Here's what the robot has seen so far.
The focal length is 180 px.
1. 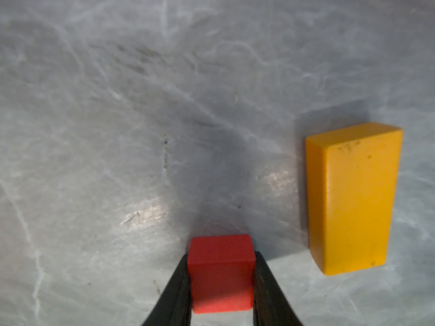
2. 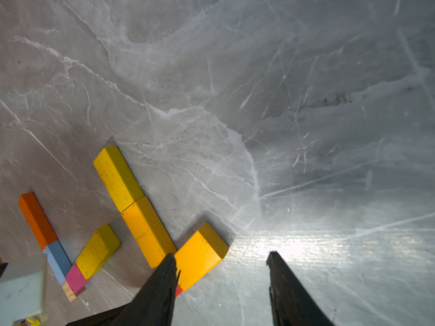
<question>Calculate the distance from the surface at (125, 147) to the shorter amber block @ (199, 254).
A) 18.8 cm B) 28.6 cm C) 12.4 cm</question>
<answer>C)</answer>
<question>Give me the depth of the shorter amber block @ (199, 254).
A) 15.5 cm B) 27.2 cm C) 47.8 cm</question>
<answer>A)</answer>
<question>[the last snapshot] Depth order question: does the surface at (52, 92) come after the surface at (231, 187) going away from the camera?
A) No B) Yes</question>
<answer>B)</answer>
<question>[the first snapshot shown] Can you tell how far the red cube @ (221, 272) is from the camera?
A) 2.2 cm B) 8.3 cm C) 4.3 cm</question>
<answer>B)</answer>
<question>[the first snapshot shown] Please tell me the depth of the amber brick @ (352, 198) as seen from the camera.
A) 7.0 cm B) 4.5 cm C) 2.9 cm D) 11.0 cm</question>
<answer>A)</answer>
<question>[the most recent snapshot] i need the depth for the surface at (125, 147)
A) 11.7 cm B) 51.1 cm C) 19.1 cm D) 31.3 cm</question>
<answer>C)</answer>
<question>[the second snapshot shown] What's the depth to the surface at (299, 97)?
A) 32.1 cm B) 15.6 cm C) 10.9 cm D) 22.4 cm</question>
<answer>C)</answer>
